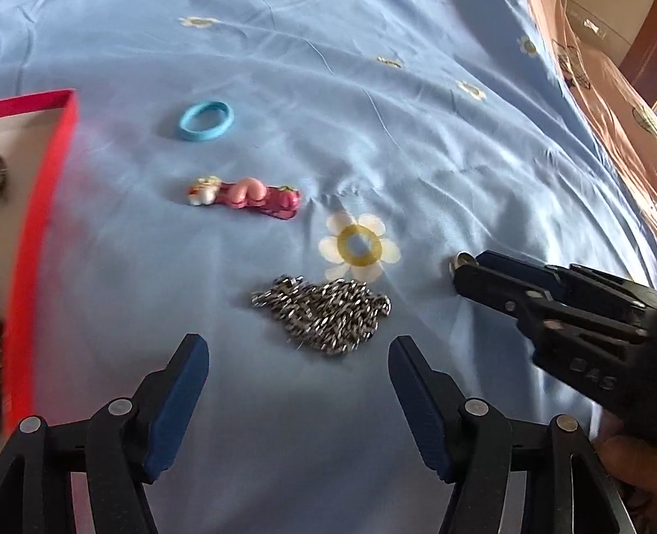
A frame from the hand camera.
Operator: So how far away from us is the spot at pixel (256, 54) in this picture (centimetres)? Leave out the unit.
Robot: 25.5
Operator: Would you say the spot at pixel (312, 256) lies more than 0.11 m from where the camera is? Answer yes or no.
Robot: yes
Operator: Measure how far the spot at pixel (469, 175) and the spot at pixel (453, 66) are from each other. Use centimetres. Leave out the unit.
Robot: 29.6
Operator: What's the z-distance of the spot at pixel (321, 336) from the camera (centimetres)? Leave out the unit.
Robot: 14.1
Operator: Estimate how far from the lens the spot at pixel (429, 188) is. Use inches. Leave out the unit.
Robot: 8.6
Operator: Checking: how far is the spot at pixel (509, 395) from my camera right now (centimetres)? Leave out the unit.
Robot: 13.7
